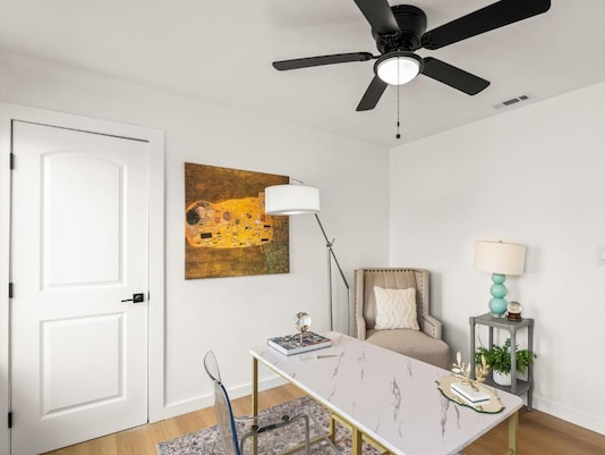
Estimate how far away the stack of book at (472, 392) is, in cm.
142.4
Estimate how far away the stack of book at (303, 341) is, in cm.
211.1
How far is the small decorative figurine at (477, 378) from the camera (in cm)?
154.8
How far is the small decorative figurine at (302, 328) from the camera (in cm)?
219.3
